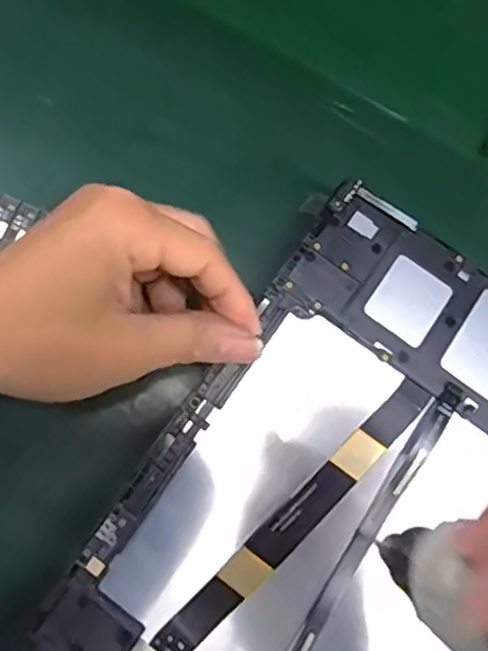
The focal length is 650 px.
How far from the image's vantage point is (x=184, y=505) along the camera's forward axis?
26.4 centimetres

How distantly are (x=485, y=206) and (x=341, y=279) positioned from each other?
0.106 metres

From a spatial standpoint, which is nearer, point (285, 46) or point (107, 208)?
point (107, 208)

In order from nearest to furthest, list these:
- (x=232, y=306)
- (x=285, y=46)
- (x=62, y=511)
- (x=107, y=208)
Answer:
(x=107, y=208)
(x=232, y=306)
(x=62, y=511)
(x=285, y=46)

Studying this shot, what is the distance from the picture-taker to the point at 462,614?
14.1 cm

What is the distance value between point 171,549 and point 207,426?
0.048 meters

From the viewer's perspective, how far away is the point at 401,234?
11.54 inches

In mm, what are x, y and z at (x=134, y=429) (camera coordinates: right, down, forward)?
(-50, 45, 292)

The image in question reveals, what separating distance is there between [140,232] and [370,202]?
117 mm

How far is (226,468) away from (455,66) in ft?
0.772

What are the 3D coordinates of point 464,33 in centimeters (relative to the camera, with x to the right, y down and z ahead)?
(11.5, -15.4, 34.1)

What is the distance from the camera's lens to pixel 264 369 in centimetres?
27.7

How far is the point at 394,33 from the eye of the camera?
0.333 m

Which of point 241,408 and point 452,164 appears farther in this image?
point 452,164

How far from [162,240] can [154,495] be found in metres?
0.104

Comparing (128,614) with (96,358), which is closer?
(96,358)

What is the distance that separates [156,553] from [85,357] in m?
0.087

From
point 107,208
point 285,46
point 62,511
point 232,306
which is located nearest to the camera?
point 107,208

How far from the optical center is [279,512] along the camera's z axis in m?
0.268

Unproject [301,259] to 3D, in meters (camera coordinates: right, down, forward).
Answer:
(0.024, -0.030, 0.284)

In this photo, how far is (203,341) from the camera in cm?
25.0

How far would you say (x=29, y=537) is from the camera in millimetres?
283

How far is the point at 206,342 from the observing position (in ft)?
0.821
